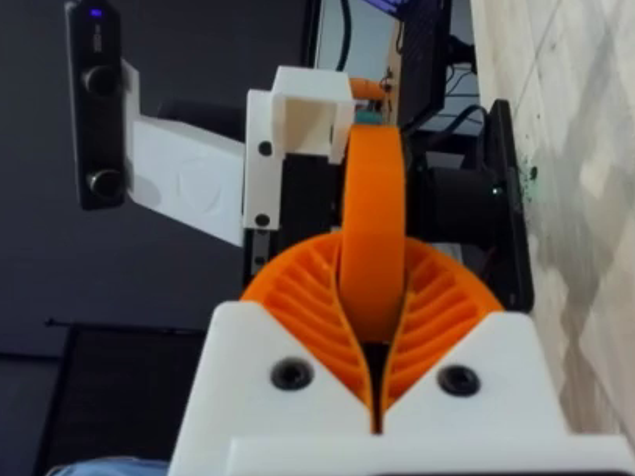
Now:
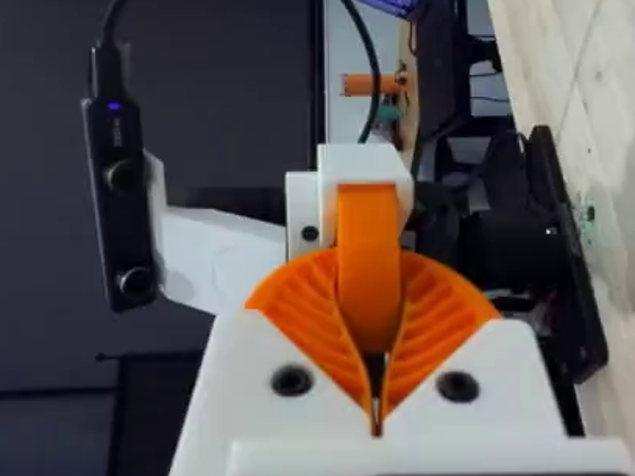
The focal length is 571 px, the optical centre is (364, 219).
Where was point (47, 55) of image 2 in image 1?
[34, 18]
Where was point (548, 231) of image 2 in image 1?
[495, 191]
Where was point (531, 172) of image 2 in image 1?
[487, 144]
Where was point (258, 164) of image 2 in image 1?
hidden
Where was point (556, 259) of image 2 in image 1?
[499, 216]
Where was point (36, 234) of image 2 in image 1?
[0, 195]
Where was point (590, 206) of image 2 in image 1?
[534, 167]
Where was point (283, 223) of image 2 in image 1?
[243, 140]
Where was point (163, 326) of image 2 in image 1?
[119, 302]
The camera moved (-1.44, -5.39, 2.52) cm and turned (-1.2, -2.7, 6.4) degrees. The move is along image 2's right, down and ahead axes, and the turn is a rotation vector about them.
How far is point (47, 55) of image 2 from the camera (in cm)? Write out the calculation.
In image 1: (34, 18)
Lens distortion: small
Corrected for the turn = (34, 18) rotated by (1.2, 2.7, -6.4) degrees = (46, 46)
Parallax in y = 46 - 55 = -9 px, too small to triangulate
Depth by eye: about 282.5 cm
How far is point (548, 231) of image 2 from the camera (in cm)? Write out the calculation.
In image 1: (495, 191)
Lens distortion: small
Corrected for the turn = (495, 191) rotated by (1.2, 2.7, -6.4) degrees = (519, 162)
Parallax in y = 162 - 231 = -69 px
Pixels from centre = 162 - 219 = -57 px
Depth = (focal length * move down - pixels from centre * move ahead) / parallax = (571 * (-5.39) - (-57) * 2.52) / (-69) = (-3077.69 - (-143.64)) / (-69) = -2934.05 / (-69) = 42.5 cm
